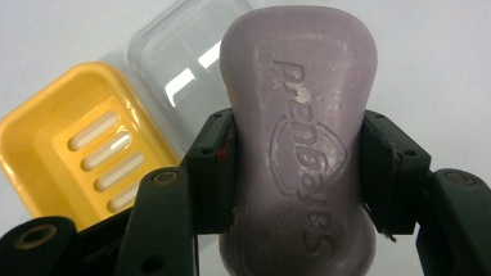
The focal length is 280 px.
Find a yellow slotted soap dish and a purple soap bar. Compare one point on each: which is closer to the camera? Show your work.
Yellow slotted soap dish: pixel (80, 141), depth ~ 19.6 cm
Purple soap bar: pixel (300, 135), depth ~ 7.8 cm
Compare the depths: 7.8 < 19.6
Answer: purple soap bar
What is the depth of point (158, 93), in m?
0.202
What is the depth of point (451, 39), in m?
0.192
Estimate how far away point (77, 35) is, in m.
0.206
